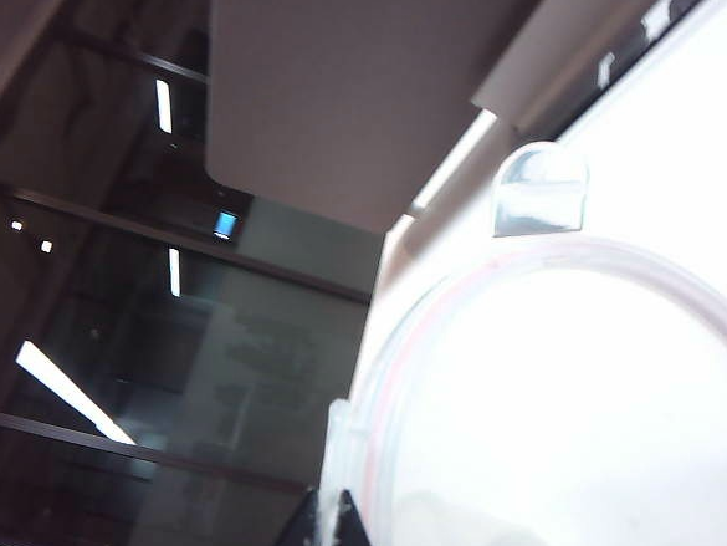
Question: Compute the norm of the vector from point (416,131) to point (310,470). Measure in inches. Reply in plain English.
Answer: Taking depth into account, point (416,131) and point (310,470) are 92.0 in apart.

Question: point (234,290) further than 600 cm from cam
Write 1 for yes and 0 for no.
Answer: 0

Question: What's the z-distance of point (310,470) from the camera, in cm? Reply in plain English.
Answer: The estimated depth of point (310,470) from the camera is 271.2 cm.

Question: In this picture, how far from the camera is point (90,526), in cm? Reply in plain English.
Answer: Point (90,526) is at a depth of 246.1 cm.

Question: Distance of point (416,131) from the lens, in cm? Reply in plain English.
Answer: Looking through the camera, point (416,131) is about 68.2 cm away.

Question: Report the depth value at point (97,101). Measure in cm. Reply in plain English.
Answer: From where the picture was taken, point (97,101) is about 328.6 cm away.

